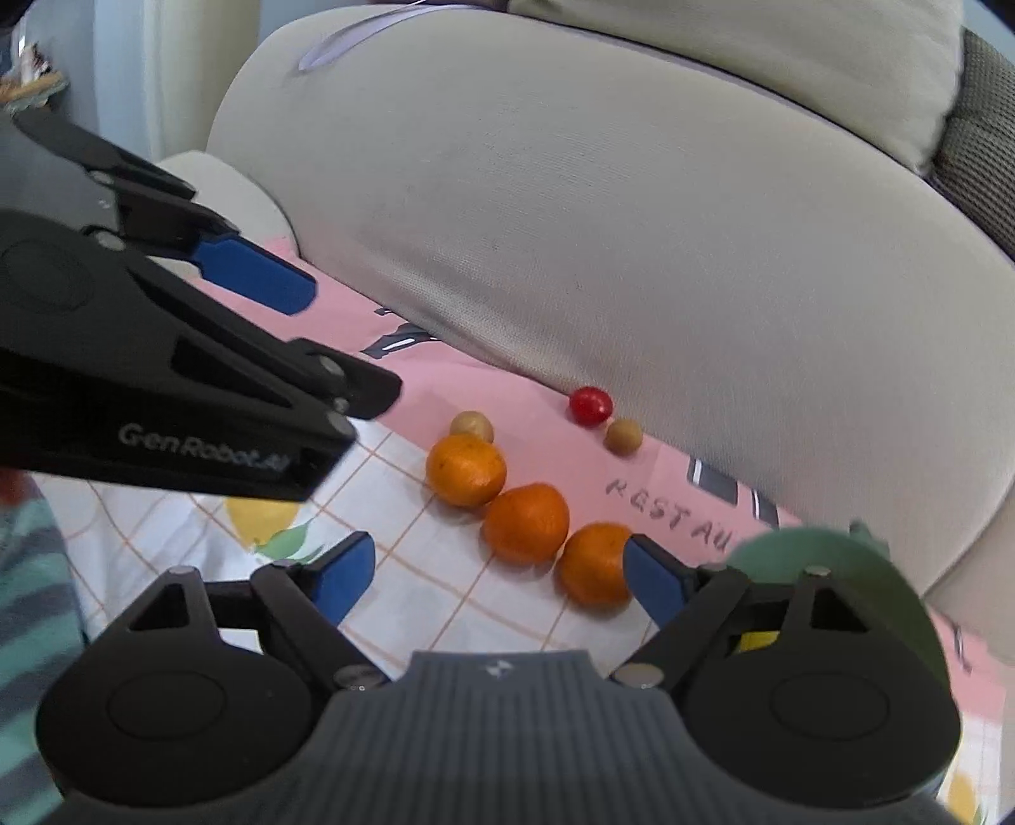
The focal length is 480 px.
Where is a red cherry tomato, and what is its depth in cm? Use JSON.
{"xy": [590, 405], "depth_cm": 33.5}
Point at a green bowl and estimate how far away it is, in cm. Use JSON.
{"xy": [888, 571], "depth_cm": 18.9}
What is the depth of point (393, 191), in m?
0.369
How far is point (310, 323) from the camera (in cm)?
35.5
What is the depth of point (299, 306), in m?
0.173
